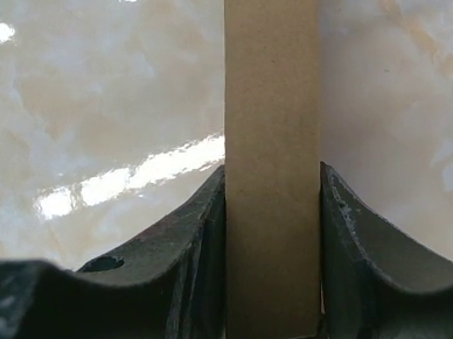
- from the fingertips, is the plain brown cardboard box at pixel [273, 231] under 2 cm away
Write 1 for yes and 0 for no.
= 0
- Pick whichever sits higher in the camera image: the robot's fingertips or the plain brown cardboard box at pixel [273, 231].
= the robot's fingertips
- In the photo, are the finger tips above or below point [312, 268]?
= above
